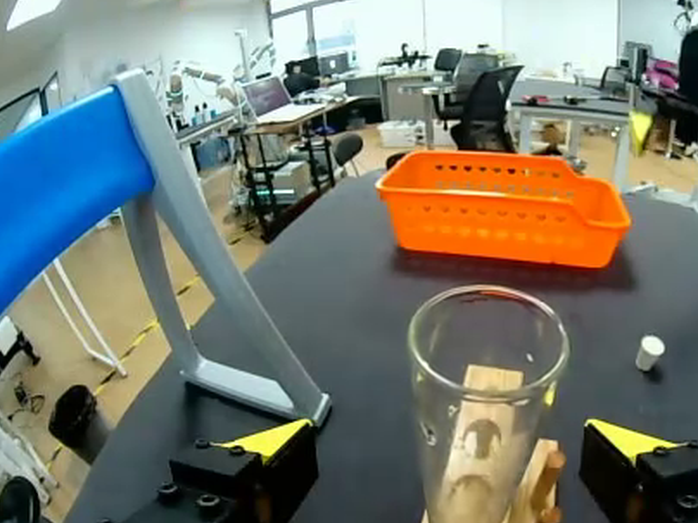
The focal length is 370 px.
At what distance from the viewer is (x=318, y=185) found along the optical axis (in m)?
2.700

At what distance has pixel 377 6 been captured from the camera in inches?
175.94

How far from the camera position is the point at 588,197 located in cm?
42.4

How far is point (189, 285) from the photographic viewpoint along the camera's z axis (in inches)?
82.49

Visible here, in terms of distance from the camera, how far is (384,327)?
13.78 inches

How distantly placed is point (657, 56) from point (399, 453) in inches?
221.66

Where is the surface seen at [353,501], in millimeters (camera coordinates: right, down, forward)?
(-6, 158, 209)

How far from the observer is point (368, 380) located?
11.75 inches

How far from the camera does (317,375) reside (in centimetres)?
31.4

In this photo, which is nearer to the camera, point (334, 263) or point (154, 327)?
point (334, 263)

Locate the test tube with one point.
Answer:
(481, 432)

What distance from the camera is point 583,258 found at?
1.151 feet

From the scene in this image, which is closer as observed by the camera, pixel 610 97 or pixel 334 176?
pixel 610 97

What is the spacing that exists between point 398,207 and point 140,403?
0.362 m

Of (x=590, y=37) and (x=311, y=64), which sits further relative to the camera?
(x=311, y=64)

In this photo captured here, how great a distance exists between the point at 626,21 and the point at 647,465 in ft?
18.313

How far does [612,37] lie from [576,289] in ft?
17.143

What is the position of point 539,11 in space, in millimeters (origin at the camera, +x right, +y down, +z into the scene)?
(2195, -3416, 3529)
